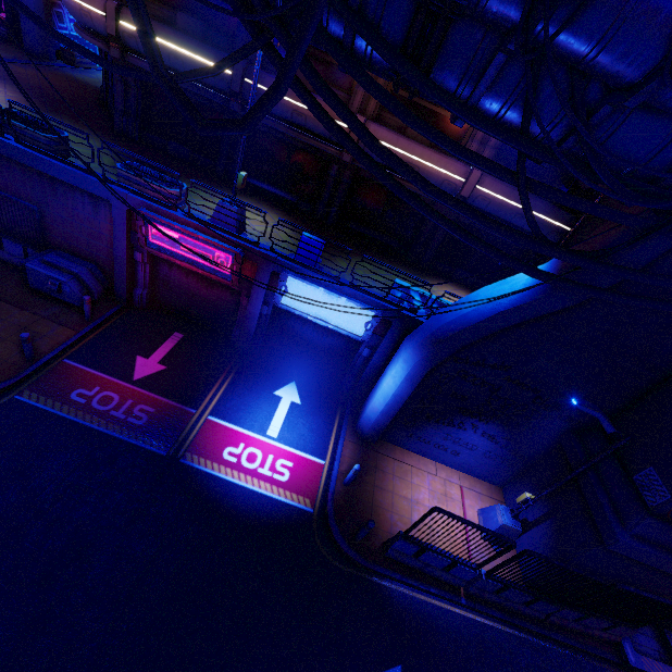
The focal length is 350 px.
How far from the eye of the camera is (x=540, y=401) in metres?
11.3

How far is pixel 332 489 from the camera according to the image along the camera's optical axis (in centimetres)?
1129

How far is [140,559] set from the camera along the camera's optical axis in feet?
27.3

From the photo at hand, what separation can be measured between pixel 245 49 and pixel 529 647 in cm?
1552

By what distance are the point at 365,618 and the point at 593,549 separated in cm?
652

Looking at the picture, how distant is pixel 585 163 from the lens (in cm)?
498

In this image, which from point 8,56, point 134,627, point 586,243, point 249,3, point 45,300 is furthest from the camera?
point 8,56

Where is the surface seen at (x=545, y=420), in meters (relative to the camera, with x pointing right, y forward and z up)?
(7.02, 11.68, -2.84)

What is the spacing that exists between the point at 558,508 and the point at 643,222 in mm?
9548

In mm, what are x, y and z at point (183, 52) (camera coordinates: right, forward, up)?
(-5898, 13544, 10915)

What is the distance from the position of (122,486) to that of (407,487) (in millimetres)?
8985

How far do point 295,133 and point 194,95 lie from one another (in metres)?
4.95

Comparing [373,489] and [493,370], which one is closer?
[493,370]

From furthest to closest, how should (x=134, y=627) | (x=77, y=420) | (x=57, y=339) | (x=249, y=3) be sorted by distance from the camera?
(x=57, y=339), (x=77, y=420), (x=134, y=627), (x=249, y=3)

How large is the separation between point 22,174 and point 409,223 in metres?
15.2

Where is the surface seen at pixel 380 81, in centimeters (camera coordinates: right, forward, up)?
(170, 1362, 986)

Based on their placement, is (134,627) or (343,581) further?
(343,581)

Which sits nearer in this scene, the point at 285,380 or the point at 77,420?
the point at 77,420

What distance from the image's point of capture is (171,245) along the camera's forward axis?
1220cm

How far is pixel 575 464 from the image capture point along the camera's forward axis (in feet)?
35.6

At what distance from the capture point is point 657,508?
29.2 feet

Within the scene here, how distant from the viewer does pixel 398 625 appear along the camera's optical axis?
9.22m

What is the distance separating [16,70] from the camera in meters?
17.8
